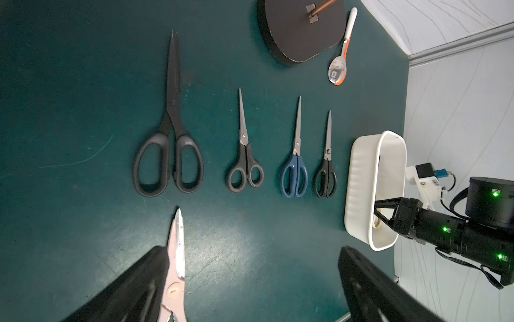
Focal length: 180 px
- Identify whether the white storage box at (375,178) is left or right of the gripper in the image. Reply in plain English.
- In the photo, the white storage box is found to the right of the gripper.
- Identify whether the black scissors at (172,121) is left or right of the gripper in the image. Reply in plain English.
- In the photo, the black scissors at (172,121) are found to the left of the gripper.
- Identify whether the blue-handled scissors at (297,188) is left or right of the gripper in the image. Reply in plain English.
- In the photo, the blue-handled scissors at (297,188) are found to the right of the gripper.
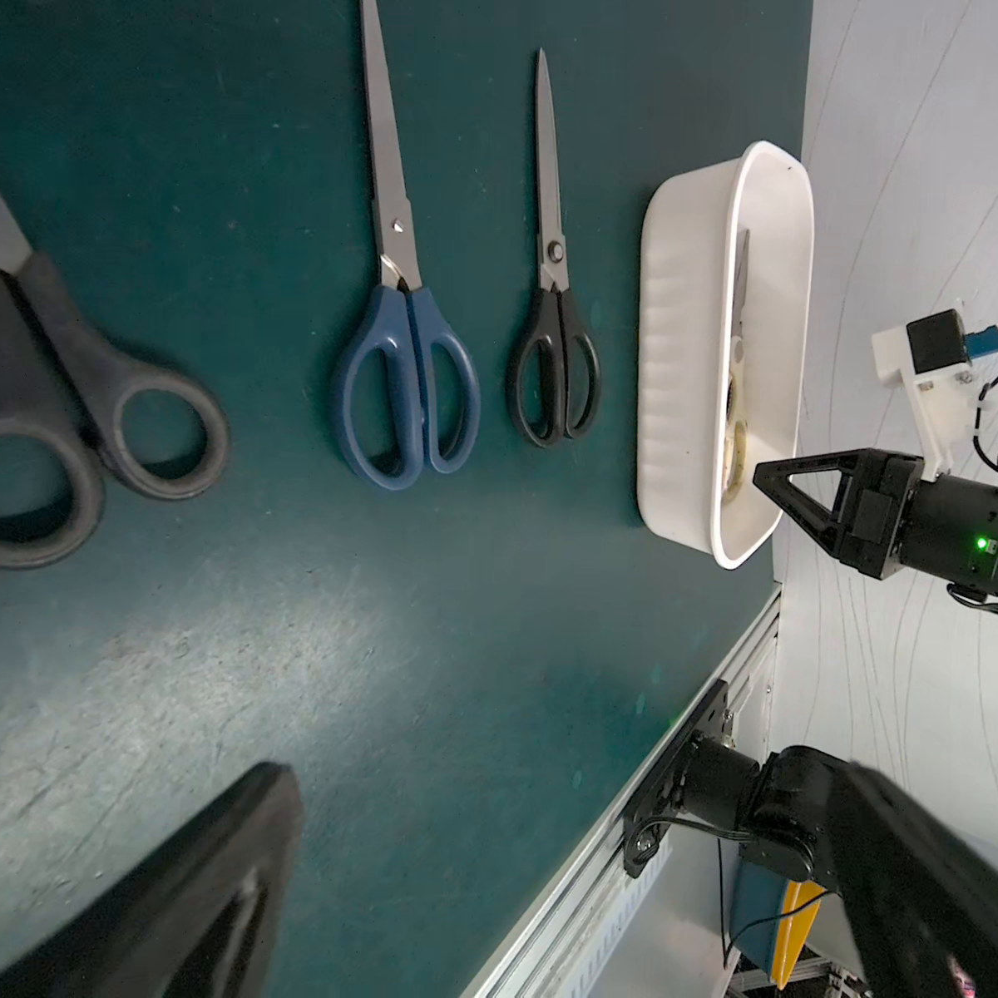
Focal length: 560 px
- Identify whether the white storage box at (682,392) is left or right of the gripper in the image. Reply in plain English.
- In the photo, the white storage box is found to the right of the gripper.
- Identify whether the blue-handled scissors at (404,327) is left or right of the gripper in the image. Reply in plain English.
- In the photo, the blue-handled scissors at (404,327) are found to the left of the gripper.
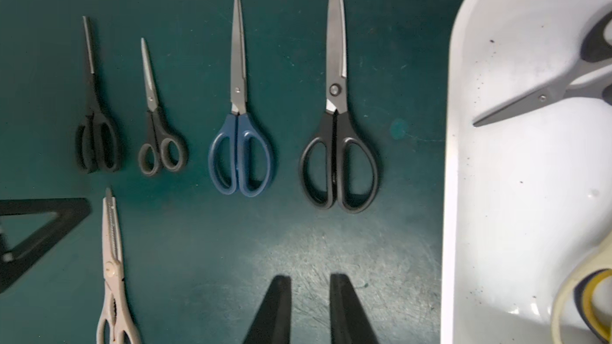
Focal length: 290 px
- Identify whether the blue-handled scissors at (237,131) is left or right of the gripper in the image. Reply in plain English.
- In the photo, the blue-handled scissors at (237,131) are found to the left of the gripper.
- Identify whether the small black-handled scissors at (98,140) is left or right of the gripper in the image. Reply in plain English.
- In the photo, the small black-handled scissors at (98,140) are found to the left of the gripper.
